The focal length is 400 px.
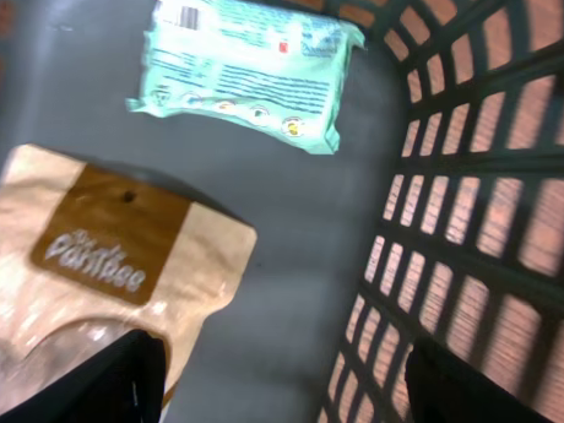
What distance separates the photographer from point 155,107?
8.65 inches

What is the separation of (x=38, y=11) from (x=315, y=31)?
0.523 ft

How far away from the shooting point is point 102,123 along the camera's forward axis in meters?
0.239

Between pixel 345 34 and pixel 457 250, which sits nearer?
pixel 457 250

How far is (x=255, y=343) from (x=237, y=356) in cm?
1.4

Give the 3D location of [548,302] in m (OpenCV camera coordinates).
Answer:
(0.073, 0.025, 0.108)

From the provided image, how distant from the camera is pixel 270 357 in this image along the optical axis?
9.89 inches

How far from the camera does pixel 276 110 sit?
8.48 inches

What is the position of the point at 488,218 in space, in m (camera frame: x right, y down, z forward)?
(0.072, 0.003, 0.139)

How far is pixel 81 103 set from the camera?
237 mm

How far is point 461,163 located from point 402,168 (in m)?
0.060

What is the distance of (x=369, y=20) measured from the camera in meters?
0.212

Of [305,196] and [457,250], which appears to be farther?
[305,196]

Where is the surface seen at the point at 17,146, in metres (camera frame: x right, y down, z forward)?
(-0.157, -0.039, 0.236)

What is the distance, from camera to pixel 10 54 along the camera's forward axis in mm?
219

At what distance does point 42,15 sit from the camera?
0.750 ft

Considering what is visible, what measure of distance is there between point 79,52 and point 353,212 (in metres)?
0.190

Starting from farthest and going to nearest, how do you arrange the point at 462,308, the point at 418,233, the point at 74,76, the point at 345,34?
the point at 74,76 → the point at 345,34 → the point at 418,233 → the point at 462,308

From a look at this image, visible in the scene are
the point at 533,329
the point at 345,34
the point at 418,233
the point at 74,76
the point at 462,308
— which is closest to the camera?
the point at 533,329

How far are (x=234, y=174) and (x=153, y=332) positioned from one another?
10.4cm

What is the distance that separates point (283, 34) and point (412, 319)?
0.159 metres

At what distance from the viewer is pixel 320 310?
0.815ft

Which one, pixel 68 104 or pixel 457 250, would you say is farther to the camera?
pixel 68 104
